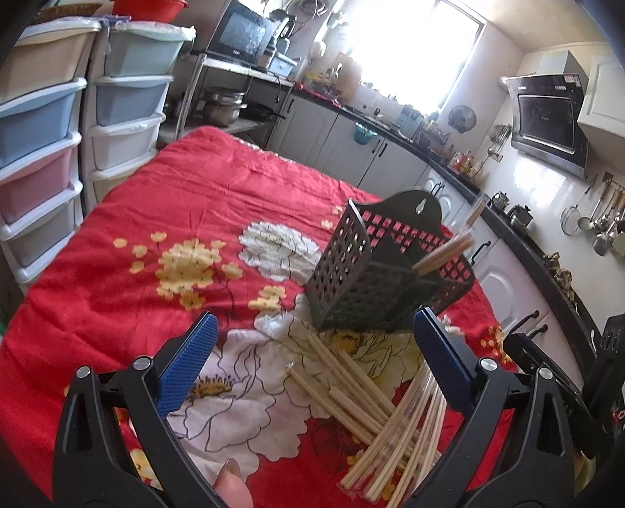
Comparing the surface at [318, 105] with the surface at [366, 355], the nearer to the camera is the surface at [366, 355].
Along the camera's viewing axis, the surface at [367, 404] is 19.1 centimeters out.
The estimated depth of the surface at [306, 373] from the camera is 19.7 centimeters.
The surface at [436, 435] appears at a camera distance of 17.4 centimeters.
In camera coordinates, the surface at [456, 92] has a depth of 169.0 centimeters.
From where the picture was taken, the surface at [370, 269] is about 19.4 centimeters away.
